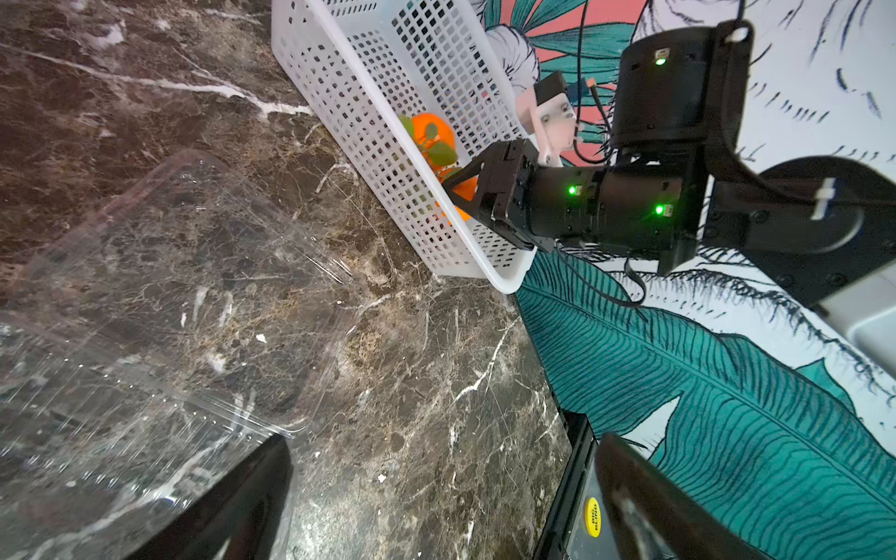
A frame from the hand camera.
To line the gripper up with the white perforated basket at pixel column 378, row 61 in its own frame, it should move 3.0 inches left and 5.1 inches up.
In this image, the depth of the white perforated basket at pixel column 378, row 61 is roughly 15.5 inches.
